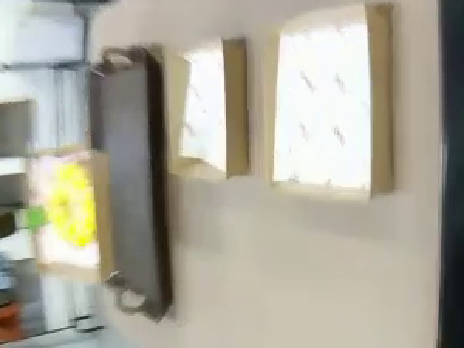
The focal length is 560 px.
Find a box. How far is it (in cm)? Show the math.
Location: (330, 78)
Opposite edges: (329, 10), (329, 197)
Size in the image = 197 - 10 = 187 px
True size ≈ 15.0 cm
Depth = focal length * true size / size in the image = 560 * 15.0 / 187 = 44.9 cm
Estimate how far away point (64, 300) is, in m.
3.846
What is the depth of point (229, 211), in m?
0.611
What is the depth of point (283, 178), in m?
0.488
